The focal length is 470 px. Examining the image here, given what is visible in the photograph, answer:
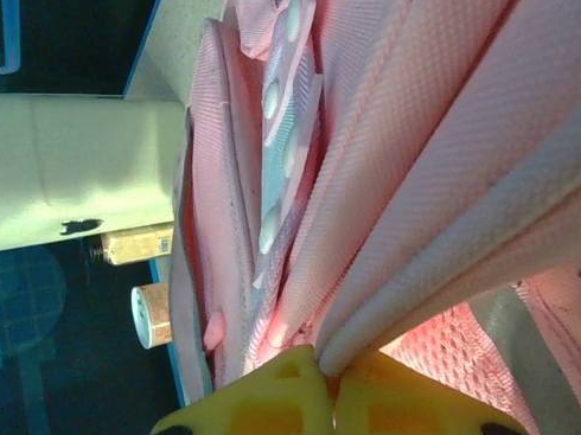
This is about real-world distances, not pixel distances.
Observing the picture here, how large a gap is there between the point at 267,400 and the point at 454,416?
28 millimetres

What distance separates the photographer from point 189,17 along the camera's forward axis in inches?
19.21

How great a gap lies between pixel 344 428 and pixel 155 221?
52.7 centimetres

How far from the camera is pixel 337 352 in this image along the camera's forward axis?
0.080 meters

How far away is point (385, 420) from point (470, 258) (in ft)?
0.090

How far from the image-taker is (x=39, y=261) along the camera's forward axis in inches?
28.48

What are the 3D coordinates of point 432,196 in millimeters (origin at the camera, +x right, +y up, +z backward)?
(22, 3, -71)

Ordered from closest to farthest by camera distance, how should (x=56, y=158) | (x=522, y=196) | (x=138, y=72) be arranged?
(x=522, y=196) < (x=56, y=158) < (x=138, y=72)

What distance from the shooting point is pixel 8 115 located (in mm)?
438

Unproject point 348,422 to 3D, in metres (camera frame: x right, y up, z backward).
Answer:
(0.008, -0.028, -0.065)

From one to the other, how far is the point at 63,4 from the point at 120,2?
0.215 ft

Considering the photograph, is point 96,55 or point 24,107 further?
point 96,55

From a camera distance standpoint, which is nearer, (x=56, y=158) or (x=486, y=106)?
(x=486, y=106)

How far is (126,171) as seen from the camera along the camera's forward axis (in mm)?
475

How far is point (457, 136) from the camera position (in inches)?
2.68

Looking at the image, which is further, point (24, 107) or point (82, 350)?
point (82, 350)

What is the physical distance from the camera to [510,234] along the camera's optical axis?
0.060 meters

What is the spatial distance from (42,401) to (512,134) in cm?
77.2

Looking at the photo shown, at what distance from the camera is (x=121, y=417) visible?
0.719m

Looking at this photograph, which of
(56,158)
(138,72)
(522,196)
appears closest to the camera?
(522,196)

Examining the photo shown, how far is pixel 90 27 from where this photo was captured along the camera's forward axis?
0.635m

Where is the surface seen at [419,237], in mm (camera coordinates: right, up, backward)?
(21, -3, -73)
